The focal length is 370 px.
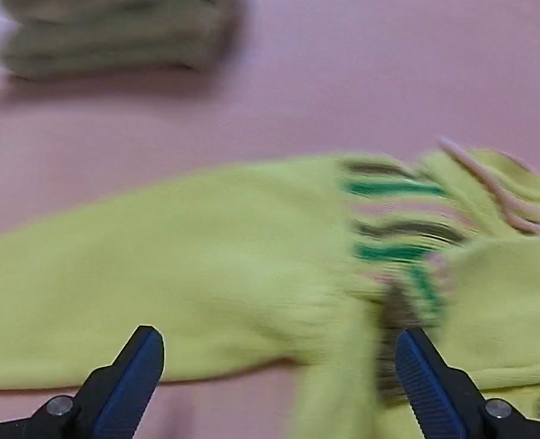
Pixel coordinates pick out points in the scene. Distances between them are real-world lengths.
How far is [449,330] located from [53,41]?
1.201 ft

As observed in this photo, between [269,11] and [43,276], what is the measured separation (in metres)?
0.311

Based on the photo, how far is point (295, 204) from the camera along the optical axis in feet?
0.657

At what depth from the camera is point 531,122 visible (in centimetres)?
28.0

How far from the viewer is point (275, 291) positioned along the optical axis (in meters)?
0.168

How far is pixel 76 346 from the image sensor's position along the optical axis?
0.510 feet

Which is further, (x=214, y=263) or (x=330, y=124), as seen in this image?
(x=330, y=124)

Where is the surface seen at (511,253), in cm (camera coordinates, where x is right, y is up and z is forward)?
(13.6, -1.8, 17.6)

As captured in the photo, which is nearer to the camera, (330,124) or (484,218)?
(484,218)

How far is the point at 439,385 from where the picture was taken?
0.261 feet

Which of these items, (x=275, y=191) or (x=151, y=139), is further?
(x=151, y=139)

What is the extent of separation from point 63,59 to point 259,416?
321 mm

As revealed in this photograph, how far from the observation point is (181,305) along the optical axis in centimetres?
17.0

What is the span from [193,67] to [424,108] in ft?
0.613

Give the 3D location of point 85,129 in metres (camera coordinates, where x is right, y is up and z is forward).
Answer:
(-0.132, 0.066, 0.236)

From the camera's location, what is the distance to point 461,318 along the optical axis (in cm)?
15.8

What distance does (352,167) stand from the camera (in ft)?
0.696

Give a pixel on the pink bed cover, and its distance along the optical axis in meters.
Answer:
(367,57), 0.296 meters

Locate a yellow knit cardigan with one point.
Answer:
(132, 286)
